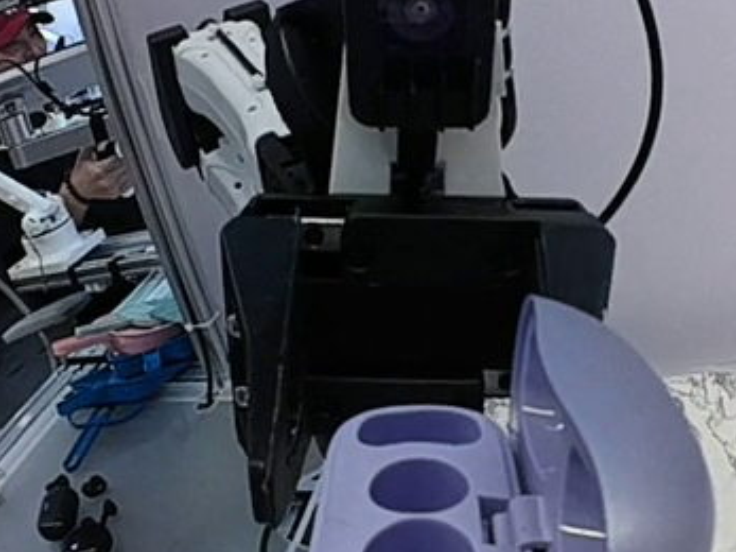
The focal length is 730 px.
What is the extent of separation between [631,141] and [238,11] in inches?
13.70

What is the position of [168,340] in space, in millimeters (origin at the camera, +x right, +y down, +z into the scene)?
(-241, 78, 860)

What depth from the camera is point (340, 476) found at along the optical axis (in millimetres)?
94

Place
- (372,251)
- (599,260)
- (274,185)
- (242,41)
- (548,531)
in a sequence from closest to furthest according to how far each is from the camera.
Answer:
(548,531), (599,260), (372,251), (274,185), (242,41)

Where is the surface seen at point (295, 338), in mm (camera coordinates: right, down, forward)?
(-17, 15, 173)

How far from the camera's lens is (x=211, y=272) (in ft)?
2.549

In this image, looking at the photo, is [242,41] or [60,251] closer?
[242,41]

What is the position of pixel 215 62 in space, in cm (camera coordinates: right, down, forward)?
(-9.8, -13.5, 44.7)

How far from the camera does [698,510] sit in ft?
0.224

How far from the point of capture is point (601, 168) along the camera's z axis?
2.040 ft

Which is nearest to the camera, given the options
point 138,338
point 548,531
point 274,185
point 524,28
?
point 548,531

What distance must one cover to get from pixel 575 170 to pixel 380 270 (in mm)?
478

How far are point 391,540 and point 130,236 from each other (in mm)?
1292

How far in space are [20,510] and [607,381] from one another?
738mm

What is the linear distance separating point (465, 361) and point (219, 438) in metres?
0.553

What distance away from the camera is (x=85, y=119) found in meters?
0.841

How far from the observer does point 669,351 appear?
68.6cm

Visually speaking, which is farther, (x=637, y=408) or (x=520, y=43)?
(x=520, y=43)

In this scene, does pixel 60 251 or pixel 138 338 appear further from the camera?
pixel 60 251

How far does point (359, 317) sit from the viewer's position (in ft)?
0.664

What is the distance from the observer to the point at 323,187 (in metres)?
0.311

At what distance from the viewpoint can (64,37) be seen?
2.625 feet

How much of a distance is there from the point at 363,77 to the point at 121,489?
1.984ft
